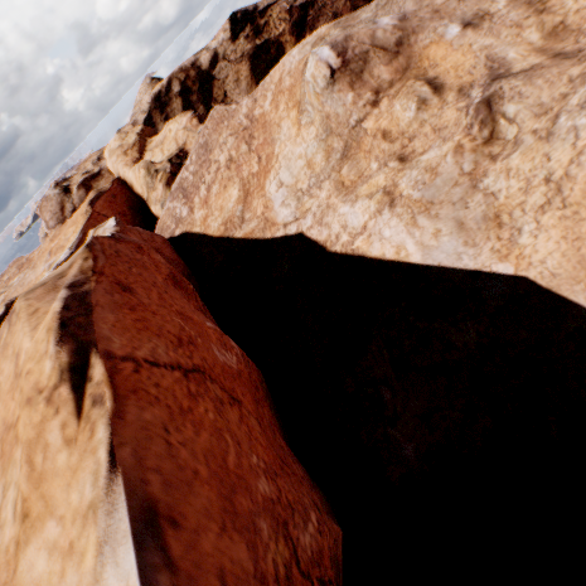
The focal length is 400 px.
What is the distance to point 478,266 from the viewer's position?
11815 millimetres

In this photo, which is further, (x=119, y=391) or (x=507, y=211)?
(x=507, y=211)

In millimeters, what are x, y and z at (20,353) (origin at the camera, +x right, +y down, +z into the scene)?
(-4321, 955, 6241)

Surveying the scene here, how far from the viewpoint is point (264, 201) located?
67.7ft

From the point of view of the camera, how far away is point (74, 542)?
380 centimetres

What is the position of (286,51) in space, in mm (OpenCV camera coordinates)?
(-799, -26580, 44480)

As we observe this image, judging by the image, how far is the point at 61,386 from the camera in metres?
5.09

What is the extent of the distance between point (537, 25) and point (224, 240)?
51.7 feet

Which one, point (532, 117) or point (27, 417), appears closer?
point (27, 417)

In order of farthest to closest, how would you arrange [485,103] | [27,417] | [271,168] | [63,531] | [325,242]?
1. [271,168]
2. [325,242]
3. [485,103]
4. [27,417]
5. [63,531]

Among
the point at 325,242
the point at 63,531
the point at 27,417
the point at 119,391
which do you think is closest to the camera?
the point at 63,531

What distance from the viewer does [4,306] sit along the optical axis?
26.6 meters

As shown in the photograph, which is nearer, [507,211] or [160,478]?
[160,478]

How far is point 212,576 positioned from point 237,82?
49876 mm

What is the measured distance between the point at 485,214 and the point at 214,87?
1680 inches

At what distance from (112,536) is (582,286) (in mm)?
10727

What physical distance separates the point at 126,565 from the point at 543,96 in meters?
14.6

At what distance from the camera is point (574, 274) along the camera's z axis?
9864 millimetres

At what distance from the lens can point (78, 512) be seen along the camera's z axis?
396 cm

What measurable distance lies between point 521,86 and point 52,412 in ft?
48.6

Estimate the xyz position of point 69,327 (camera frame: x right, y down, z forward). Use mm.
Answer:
(-3249, 492, 5747)

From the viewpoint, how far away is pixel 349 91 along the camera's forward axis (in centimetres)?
1721

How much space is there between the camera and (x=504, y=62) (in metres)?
13.9
